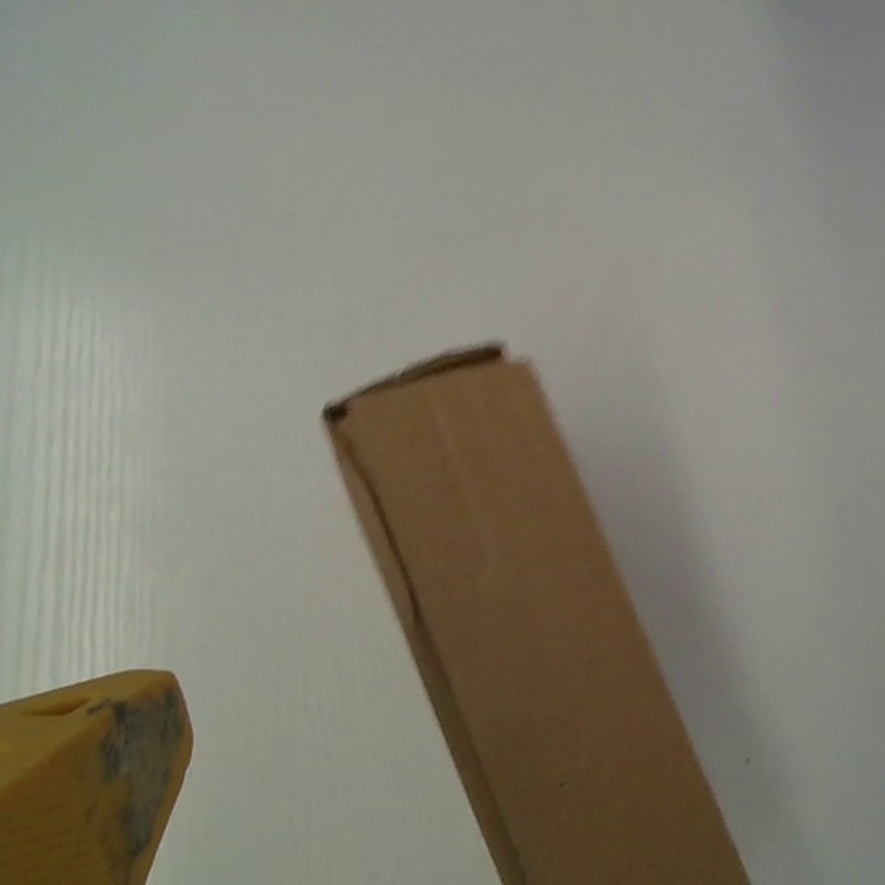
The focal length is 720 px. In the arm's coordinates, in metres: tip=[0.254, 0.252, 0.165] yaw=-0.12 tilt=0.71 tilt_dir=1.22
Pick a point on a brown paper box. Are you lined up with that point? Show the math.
Brown paper box: at (524, 609)
Where the gripper would land if lowered straight down: (503, 683)
Gap right in the image ≈ 0.004 m
Gap up in the image ≈ 0.014 m
Image right, in the arm's axes = (cos(yaw), sin(yaw)) = (cos(-0.12), sin(-0.12)) = (0.993, -0.120)
Image up, in the arm's axes = (-sin(yaw), cos(yaw)) = (0.120, 0.993)
Move = gap right × image right + gap up × image up = 0.004 × (0.993, -0.120) + 0.014 × (0.120, 0.993) = (0.006, 0.013) m
New position = tip + move = (0.254, 0.252) + (0.006, 0.013) = (0.260, 0.265) m
Distance to move = √(0.006² + 0.013²) = 0.014 m
Lined up (within 0.02 m)? 0.014 < 0.02, so yes
